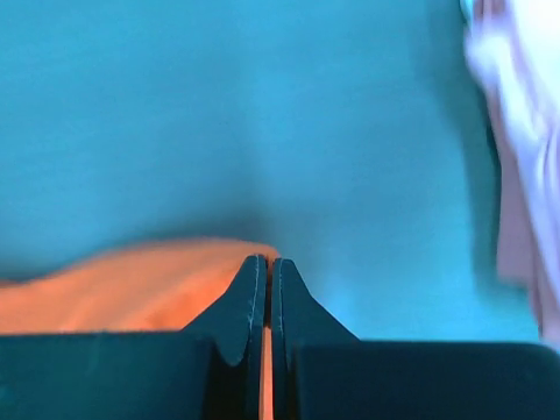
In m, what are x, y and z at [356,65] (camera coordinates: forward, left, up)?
(0.333, -0.056, 0.105)

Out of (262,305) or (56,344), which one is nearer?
(56,344)

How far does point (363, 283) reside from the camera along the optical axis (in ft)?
1.098

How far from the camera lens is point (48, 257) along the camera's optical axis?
0.375 metres

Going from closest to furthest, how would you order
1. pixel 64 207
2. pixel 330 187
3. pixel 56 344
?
1. pixel 56 344
2. pixel 330 187
3. pixel 64 207

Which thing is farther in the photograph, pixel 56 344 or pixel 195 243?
pixel 195 243

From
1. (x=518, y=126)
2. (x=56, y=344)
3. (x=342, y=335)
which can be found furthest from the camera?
(x=518, y=126)

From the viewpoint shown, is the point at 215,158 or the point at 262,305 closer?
the point at 262,305

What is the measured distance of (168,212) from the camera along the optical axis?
358mm

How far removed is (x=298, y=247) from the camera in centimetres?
34.2

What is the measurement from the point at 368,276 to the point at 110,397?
314 mm

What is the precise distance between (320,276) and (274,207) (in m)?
0.062

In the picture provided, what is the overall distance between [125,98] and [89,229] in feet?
0.361

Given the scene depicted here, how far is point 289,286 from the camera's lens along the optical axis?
0.111 meters

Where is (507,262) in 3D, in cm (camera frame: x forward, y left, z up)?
(28.1, -14.1, -3.3)

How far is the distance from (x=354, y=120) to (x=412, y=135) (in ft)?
0.141

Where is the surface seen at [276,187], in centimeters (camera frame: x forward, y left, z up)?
(34.4, 0.3, 1.7)

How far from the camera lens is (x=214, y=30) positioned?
0.349m

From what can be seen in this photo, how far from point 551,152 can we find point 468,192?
0.293ft

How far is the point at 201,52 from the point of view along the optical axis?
1.151 feet

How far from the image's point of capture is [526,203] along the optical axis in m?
0.261

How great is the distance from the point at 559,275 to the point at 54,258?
360 millimetres

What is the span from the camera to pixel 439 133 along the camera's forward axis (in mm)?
324
